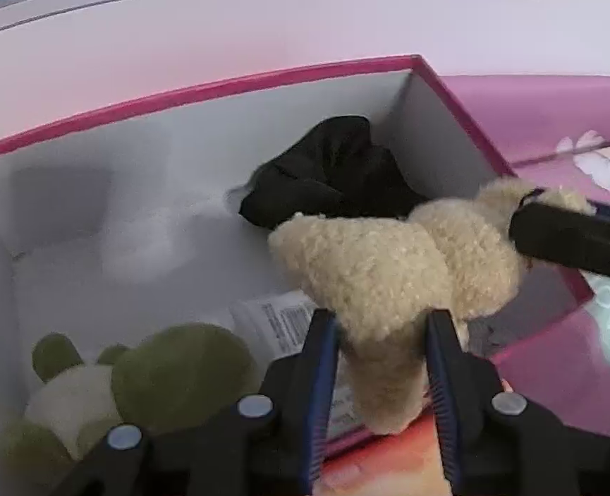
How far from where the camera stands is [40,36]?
18.4cm

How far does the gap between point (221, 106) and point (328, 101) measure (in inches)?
2.48

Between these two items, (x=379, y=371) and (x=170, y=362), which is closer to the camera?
(x=379, y=371)

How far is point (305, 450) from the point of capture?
0.073 metres

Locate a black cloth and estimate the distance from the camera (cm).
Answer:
(327,180), 24.3 cm

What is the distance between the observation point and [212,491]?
5.9 centimetres

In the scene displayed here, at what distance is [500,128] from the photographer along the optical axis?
1.085 ft

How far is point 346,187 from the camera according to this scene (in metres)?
0.241

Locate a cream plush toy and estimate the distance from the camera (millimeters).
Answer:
(399,266), 109 millimeters

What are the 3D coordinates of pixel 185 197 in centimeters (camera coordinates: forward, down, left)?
(25.1, -2.9, 7.2)

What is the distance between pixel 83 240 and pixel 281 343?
13.8 cm

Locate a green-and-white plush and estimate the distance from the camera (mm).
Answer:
(132, 386), 150 mm

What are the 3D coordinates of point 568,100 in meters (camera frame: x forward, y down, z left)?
(0.339, -0.141, -0.248)

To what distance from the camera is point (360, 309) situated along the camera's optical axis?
0.346 ft

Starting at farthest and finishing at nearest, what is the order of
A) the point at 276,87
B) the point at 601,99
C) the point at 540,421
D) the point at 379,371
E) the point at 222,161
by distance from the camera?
1. the point at 601,99
2. the point at 222,161
3. the point at 276,87
4. the point at 379,371
5. the point at 540,421

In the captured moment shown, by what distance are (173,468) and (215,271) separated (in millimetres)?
162

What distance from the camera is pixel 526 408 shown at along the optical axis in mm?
70

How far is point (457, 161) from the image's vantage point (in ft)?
0.745

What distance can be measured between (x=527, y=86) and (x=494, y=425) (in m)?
0.340

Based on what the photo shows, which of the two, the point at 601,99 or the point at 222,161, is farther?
the point at 601,99
